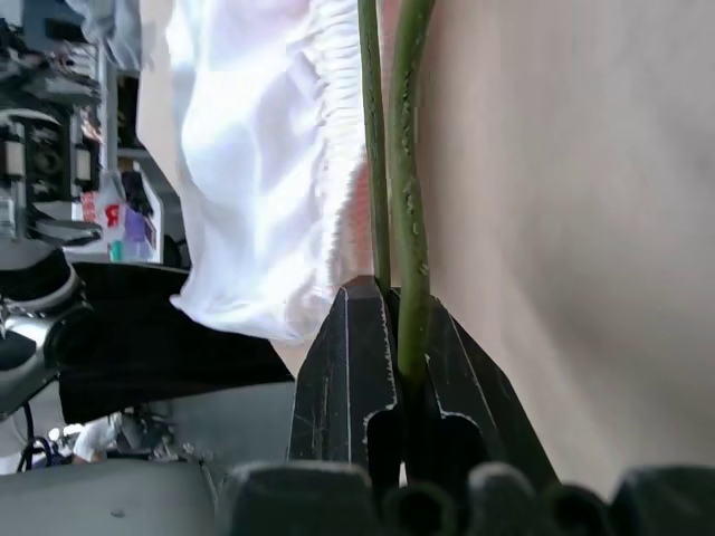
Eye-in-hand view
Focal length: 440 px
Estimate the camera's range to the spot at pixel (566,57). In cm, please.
The camera is 10.5 cm from the spot at pixel (566,57).

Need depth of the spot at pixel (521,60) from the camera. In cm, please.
Its depth is about 11.5 cm.

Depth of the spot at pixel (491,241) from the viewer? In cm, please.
12.9 cm.

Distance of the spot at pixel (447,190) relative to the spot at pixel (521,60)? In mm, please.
42 mm

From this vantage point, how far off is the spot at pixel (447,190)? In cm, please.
I'd say 14.2 cm.

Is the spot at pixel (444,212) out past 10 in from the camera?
No

